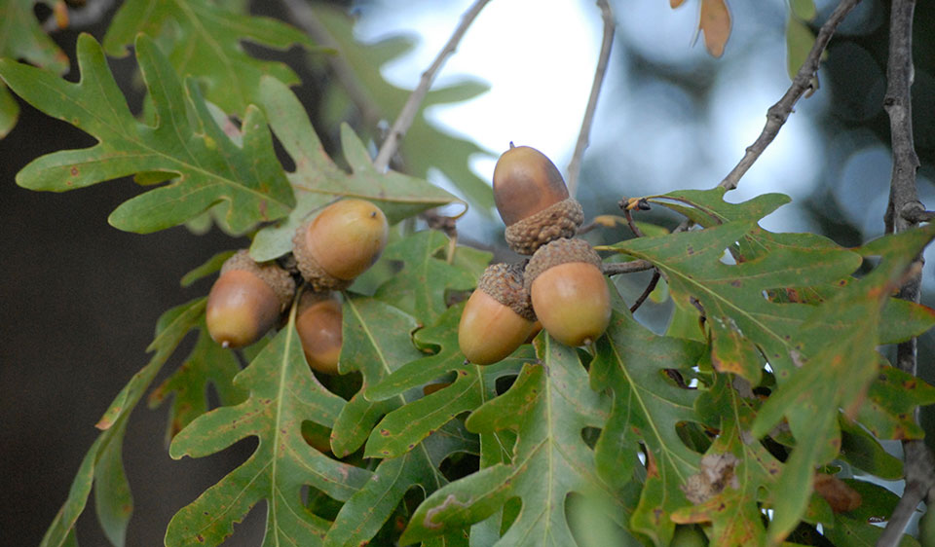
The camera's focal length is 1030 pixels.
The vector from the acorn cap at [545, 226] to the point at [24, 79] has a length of 12 centimetres.
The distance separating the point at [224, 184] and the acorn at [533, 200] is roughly 8 centimetres.
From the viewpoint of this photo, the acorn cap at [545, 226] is 22 centimetres away.
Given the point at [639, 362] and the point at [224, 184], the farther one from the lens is the point at [224, 184].
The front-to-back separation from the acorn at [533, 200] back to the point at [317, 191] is 4 centimetres.
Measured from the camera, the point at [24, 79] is 23 centimetres away.
